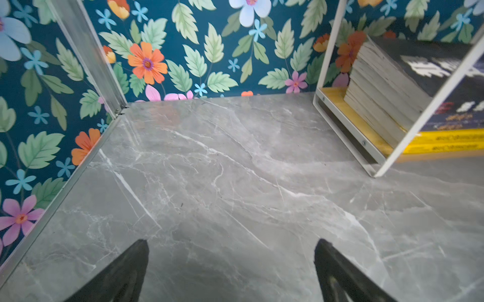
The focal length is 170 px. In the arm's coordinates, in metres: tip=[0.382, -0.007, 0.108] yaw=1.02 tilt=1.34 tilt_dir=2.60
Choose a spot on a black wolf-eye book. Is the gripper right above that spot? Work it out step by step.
Black wolf-eye book: pixel (402, 70)
Spot straight below the gripper: (234, 297)
Gap right in the picture ≈ 0.217 m
Gap up in the picture ≈ 0.182 m
Picture right, in the arm's axes = (cos(yaw), sin(yaw)) = (cos(1.02), sin(1.02)) = (0.523, 0.852)
Picture up, in the arm's axes = (-sin(yaw), cos(yaw)) = (-0.852, 0.523)
Move = gap right * picture right + gap up * picture up = 0.217 * (0.523, 0.852) + 0.182 * (-0.852, 0.523) = (-0.042, 0.280) m
Target = tip + move = (0.382, -0.007) + (-0.042, 0.280) = (0.340, 0.273) m
Length of the move = sqrt((-0.042)^2 + 0.280^2) = 0.283 m
Lined up (within 0.02 m)? 0.283 >= 0.02, so no
